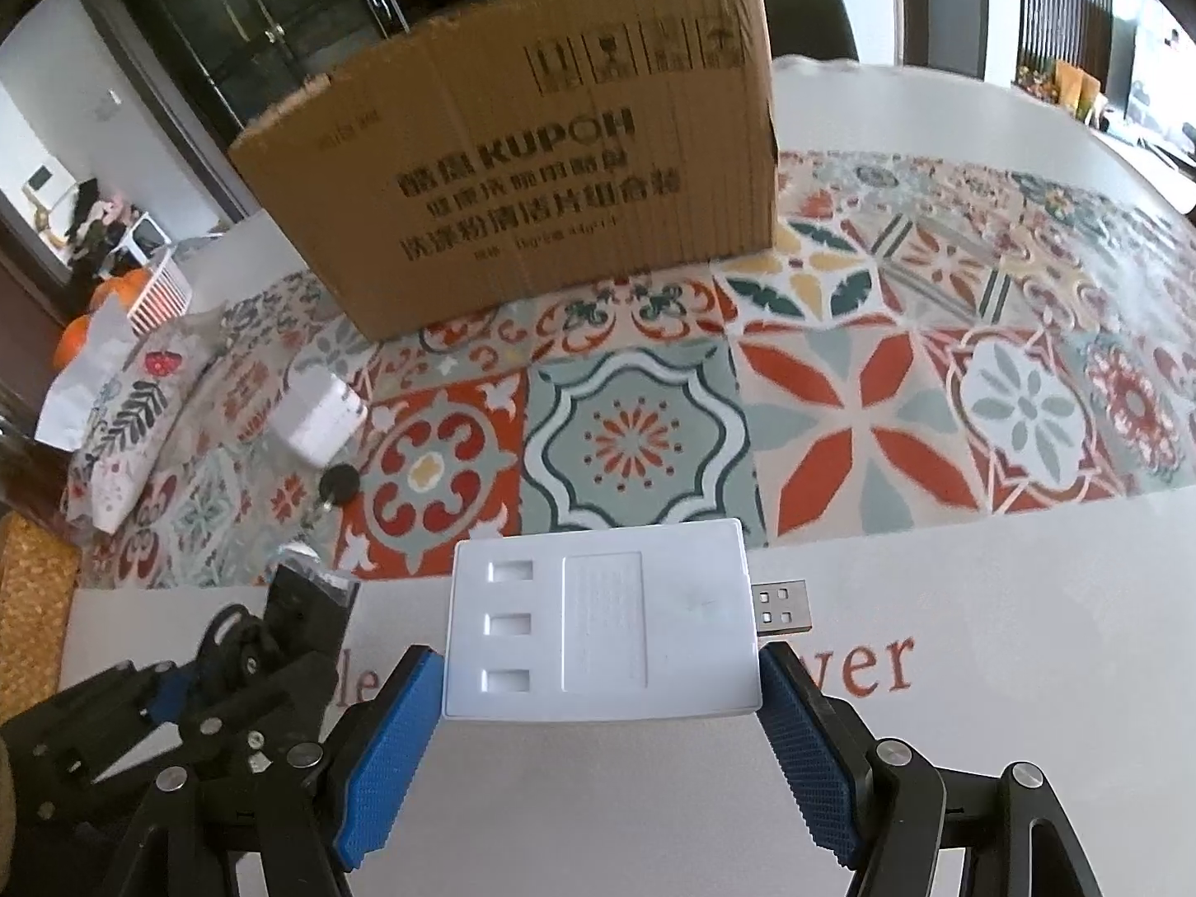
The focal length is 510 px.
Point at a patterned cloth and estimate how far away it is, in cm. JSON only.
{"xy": [948, 342], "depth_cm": 18.6}
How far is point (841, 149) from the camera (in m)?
0.270
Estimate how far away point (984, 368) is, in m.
0.176
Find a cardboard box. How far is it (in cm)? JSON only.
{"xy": [549, 137], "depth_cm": 16.4}
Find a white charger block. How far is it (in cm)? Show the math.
Pixel: (631, 621)
Edge pixels: (590, 531), (603, 721)
Apparent span = sqrt((603 - 590)^2 + (721 - 531)^2) = 190 px
Physical span: about 4.6 cm
Distance = focal length * physical span / apparent span = 510 * 4.6 / 190 = 12.3 cm
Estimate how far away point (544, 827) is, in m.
0.148
